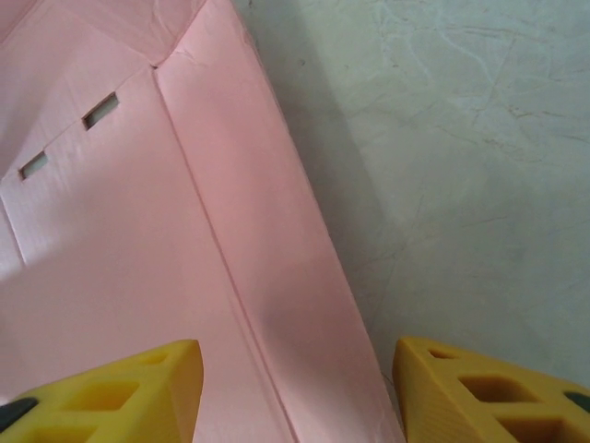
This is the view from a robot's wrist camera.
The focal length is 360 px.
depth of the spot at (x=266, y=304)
111 mm
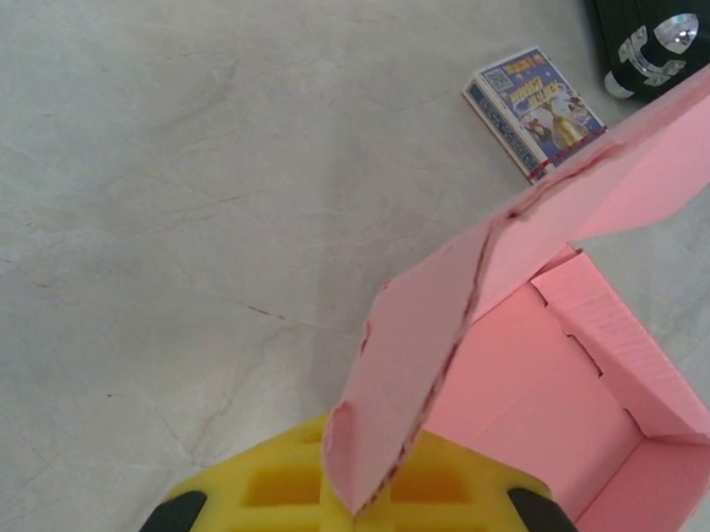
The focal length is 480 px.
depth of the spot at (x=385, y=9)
309 mm
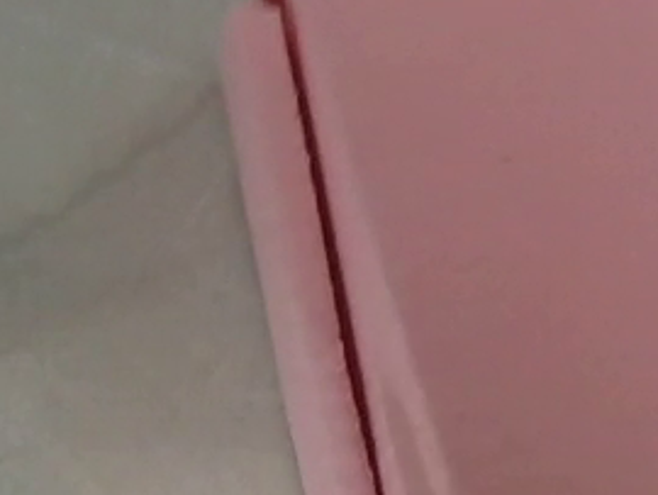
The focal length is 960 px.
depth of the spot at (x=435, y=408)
107 mm
